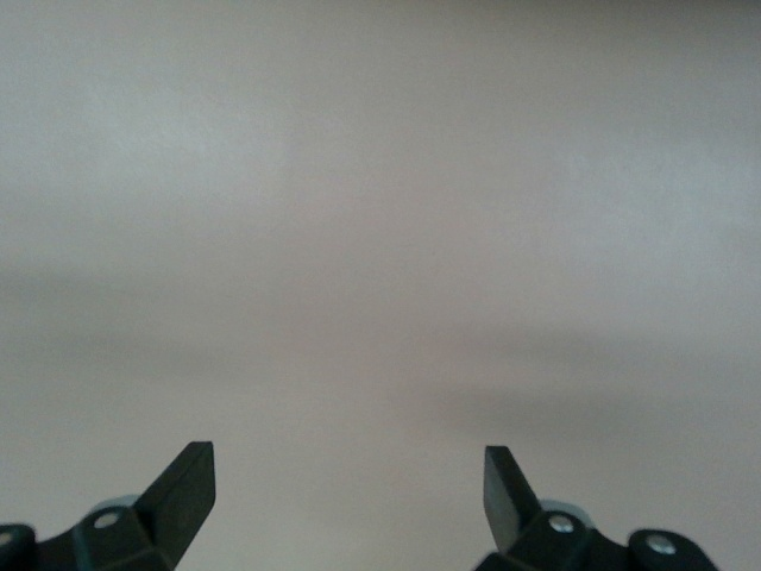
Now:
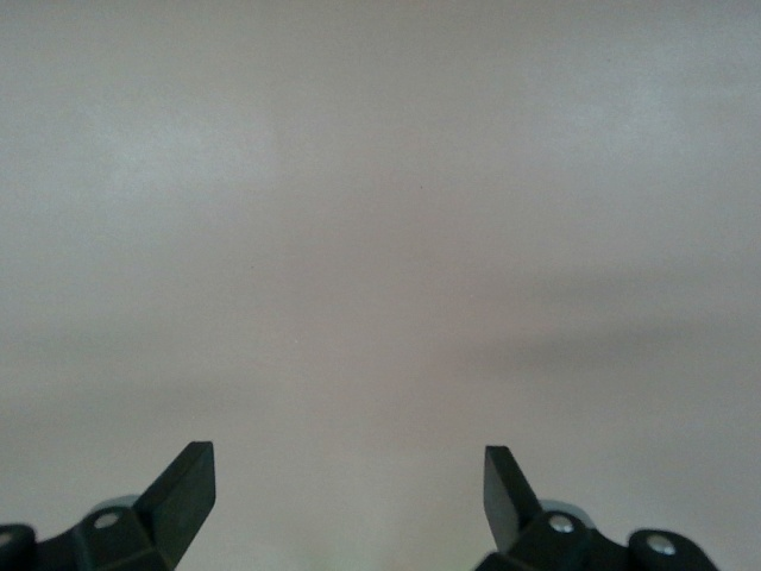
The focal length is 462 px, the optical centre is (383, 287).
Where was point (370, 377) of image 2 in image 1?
[330, 445]
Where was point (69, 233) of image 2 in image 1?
[34, 212]
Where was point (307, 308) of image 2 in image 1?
[279, 355]
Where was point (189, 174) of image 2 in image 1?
[185, 180]
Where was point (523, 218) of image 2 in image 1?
[536, 312]
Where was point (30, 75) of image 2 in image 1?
[33, 32]
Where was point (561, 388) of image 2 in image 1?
hidden
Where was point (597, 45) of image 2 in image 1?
[653, 151]
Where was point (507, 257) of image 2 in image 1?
[509, 350]
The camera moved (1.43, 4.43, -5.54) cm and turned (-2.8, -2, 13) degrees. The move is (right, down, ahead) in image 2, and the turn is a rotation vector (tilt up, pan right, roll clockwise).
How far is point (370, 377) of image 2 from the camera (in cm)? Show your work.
Same point in image 1: (330, 445)
Lens distortion: small
Without the rotation = (330, 445) rotated by (2.8, 2, -13) degrees = (381, 426)
Disparity in y = 426 - 377 = 49 px
Pixels from centre = 426 - 287 = 139 px
Depth = (focal length · move down - pixels from centre · move ahead) / disparity = (462 · 4.43 - 139 · (-5.54)) / 49 = (2046.66 - (-770.06)) / 49 = 2816.72 / 49 = 57.5 cm
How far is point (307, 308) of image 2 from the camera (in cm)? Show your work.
Same point in image 1: (279, 355)
Lens distortion: small
Without the rotation = (279, 355) rotated by (2.8, 2, -13) degrees = (311, 351)
Disparity in y = 351 - 308 = 43 px
Pixels from centre = 351 - 287 = 64 px
Depth = (focal length · move down - pixels from centre · move ahead) / disparity = (462 · 4.43 - 64 · (-5.54)) / 43 = (2046.66 - (-354.56)) / 43 = 2401.22 / 43 = 55.8 cm
